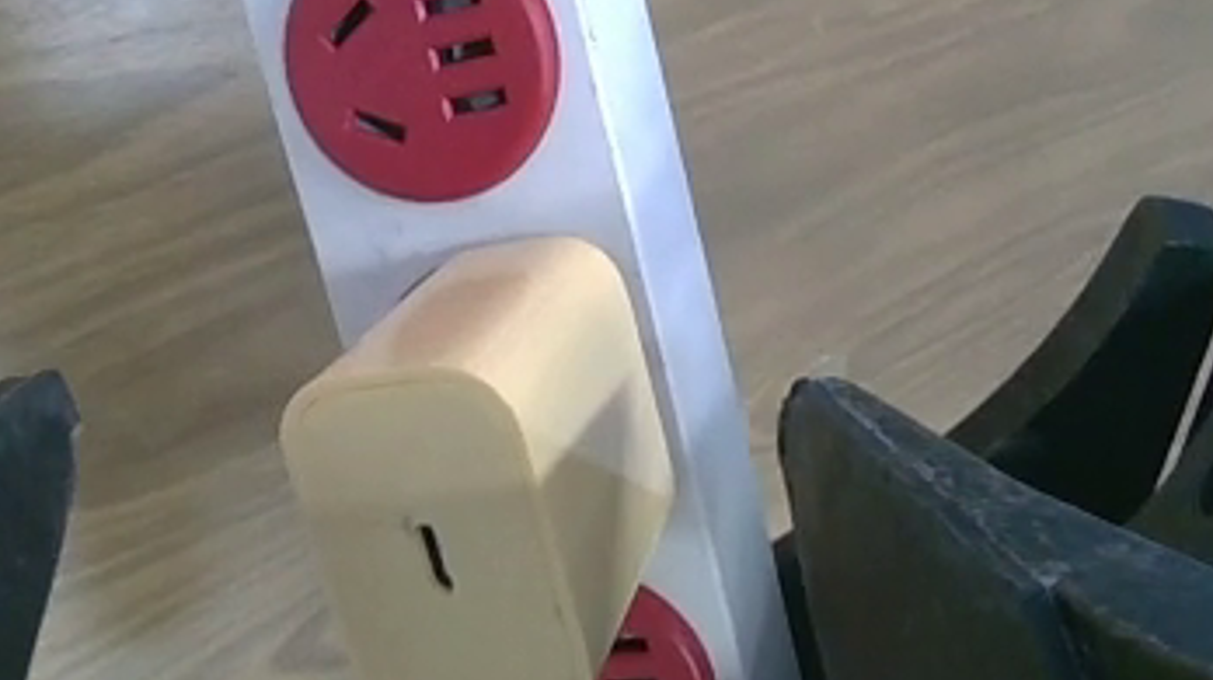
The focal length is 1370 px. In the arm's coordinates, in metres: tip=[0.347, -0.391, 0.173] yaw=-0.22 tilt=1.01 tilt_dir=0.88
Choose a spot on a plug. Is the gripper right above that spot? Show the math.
Plug: at (475, 455)
Spot straight below the gripper: (427, 405)
Gap right in the image ~ -0.004 m
Gap up in the image ~ -0.003 m
Image right, in the arm's axes = (cos(yaw), sin(yaw)) = (cos(-0.22), sin(-0.22)) = (0.976, -0.218)
Image up, in the arm's axes = (-sin(yaw), cos(yaw)) = (0.218, 0.976)
Move = gap right * image right + gap up * image up = -0.004 * (0.976, -0.218) + (-0.003) * (0.218, 0.976) = (-0.005, -0.002) m
Target = tip + move = (0.347, -0.391) + (-0.005, -0.002) = (0.342, -0.393) m
Distance to move = sqrt((-0.005)**2 + (-0.002)**2) = 0.005 m
Lined up (within 0.02 m)? 0.005 < 0.02, so yes
